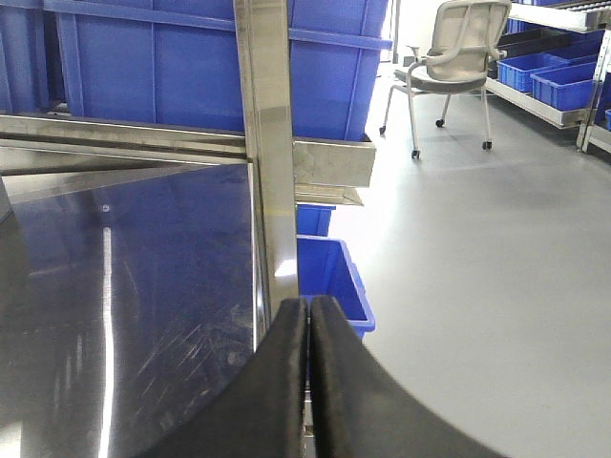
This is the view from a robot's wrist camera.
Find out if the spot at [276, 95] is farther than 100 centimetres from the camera no
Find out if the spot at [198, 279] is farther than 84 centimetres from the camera no
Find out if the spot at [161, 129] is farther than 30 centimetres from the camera yes
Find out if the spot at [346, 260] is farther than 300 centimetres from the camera no
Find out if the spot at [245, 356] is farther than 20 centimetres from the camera yes
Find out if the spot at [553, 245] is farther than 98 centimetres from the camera yes
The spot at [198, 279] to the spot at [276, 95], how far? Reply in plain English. About 30.4 centimetres, straight-line.
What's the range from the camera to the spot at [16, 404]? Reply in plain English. Depth: 28.8 centimetres.
